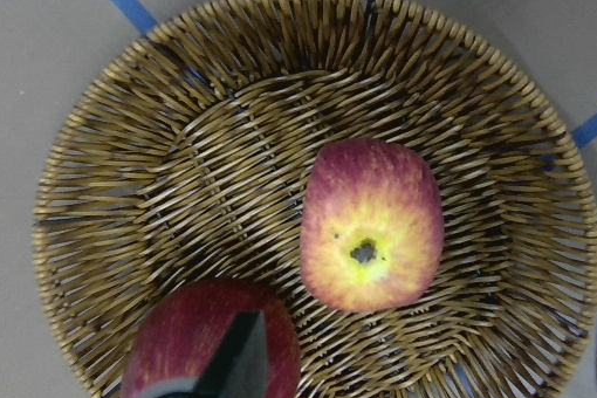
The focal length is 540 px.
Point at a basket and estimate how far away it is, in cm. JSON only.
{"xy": [172, 159], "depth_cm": 23.2}
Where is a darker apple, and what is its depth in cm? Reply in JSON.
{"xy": [190, 343], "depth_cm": 20.0}
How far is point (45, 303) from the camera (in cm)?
22.2
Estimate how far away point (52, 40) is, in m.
0.22
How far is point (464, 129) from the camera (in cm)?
23.1
